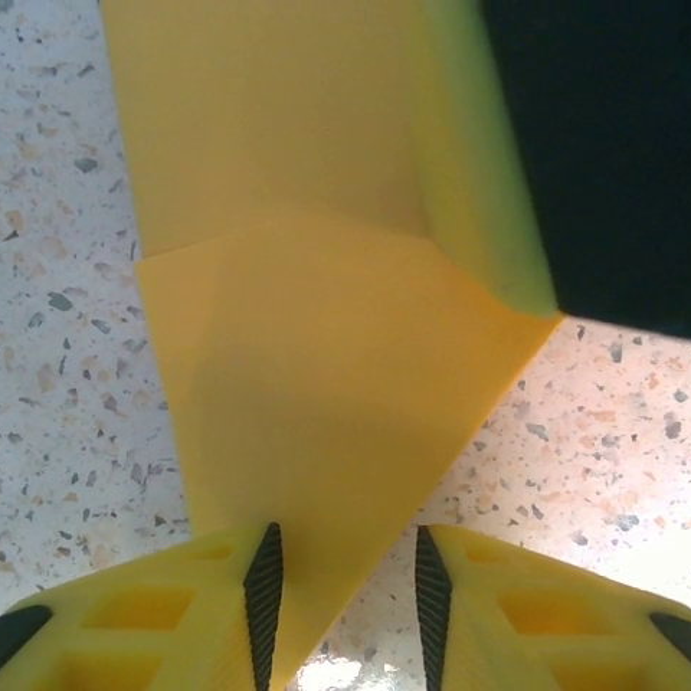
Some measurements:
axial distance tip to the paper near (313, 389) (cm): 2.0
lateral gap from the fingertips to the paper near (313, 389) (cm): 0.7 to the left
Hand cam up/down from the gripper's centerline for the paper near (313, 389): up
